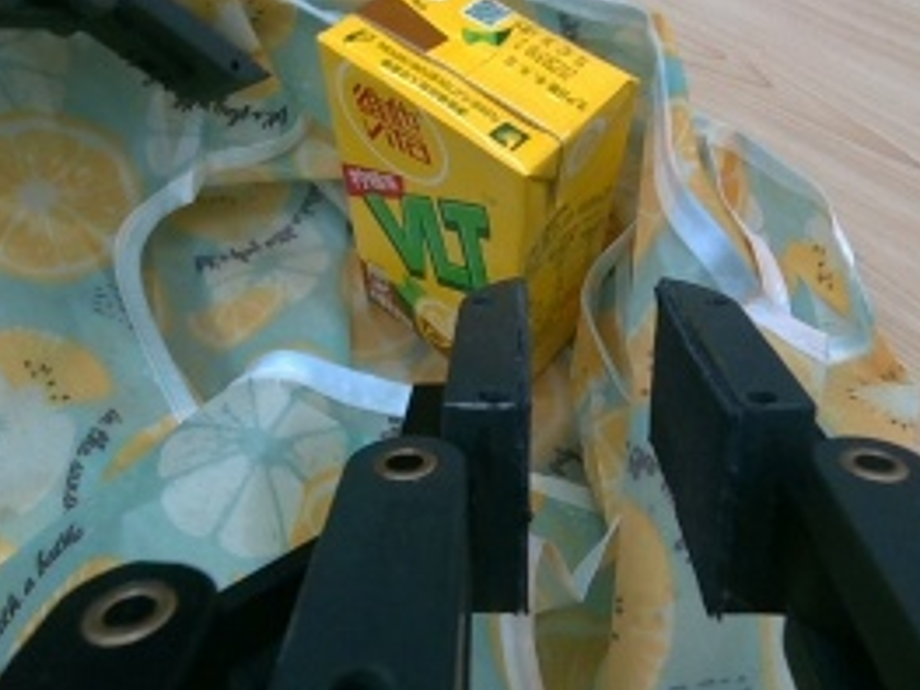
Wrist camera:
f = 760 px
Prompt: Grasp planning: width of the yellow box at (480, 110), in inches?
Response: Close to 2.8 in.

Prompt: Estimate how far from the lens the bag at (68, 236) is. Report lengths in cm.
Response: It's about 22.0 cm away.

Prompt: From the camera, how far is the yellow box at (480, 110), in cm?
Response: It's 16.1 cm away.

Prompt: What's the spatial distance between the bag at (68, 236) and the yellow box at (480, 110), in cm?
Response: It comes to 13.8 cm.

